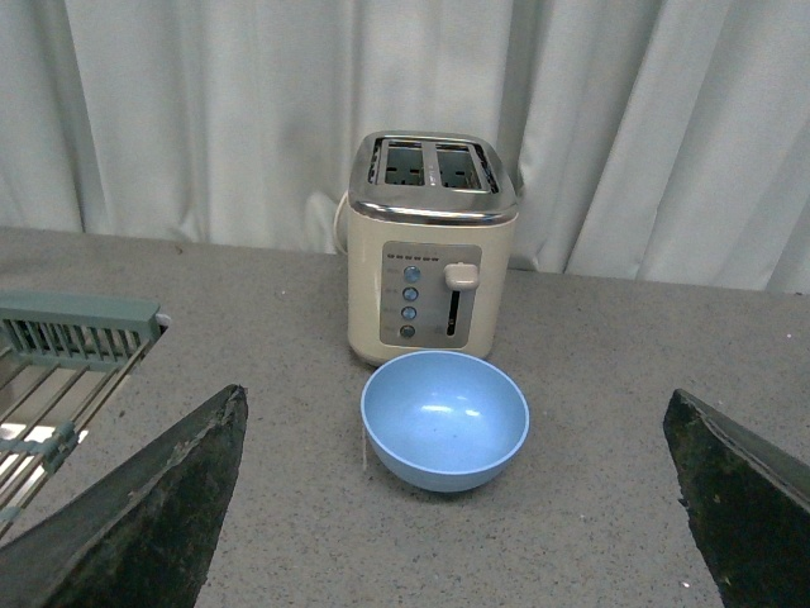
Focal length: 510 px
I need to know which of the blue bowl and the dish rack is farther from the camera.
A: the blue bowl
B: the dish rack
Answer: B: the dish rack
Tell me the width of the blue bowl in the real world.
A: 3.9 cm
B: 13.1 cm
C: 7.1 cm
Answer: B: 13.1 cm
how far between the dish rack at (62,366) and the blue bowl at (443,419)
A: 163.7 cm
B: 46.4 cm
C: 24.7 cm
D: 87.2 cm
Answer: B: 46.4 cm
